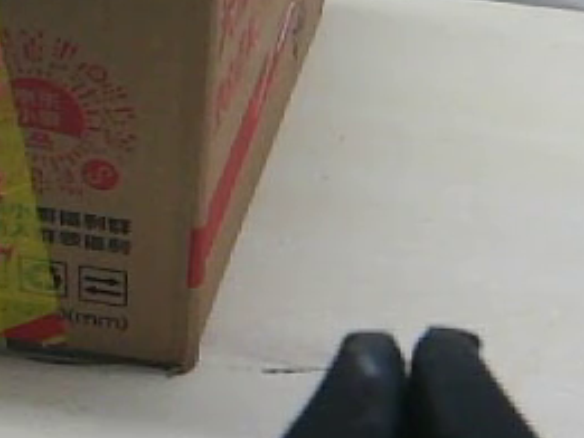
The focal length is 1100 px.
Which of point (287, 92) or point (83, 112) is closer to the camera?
point (83, 112)

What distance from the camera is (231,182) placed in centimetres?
41.2

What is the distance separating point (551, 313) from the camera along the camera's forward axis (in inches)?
17.04

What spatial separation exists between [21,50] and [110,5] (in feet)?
0.107

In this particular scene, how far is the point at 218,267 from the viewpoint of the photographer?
1.387 ft

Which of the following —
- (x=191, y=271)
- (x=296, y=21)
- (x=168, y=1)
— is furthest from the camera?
(x=296, y=21)

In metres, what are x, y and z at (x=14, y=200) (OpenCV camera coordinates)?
(-0.089, -0.006, 0.365)

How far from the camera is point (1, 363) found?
0.404 m

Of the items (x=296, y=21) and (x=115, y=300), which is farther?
(x=296, y=21)

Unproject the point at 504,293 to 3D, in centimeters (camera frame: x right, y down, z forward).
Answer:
(8.6, 3.0, 44.2)

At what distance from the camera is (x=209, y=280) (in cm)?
40.0

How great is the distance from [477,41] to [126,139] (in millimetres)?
333

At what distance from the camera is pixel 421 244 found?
0.467m

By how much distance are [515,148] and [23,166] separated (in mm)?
263

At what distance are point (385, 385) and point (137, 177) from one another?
0.259m

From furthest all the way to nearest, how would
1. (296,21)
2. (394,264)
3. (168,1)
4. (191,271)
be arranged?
(296,21)
(394,264)
(191,271)
(168,1)

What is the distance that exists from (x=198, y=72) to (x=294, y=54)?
0.734 feet

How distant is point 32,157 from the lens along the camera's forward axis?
0.354 metres

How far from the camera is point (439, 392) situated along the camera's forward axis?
10.1cm

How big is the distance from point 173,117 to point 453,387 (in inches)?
9.69

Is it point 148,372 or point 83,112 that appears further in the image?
point 148,372

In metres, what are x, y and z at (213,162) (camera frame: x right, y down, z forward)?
(-0.025, -0.019, 0.362)

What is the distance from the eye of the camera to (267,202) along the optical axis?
489mm
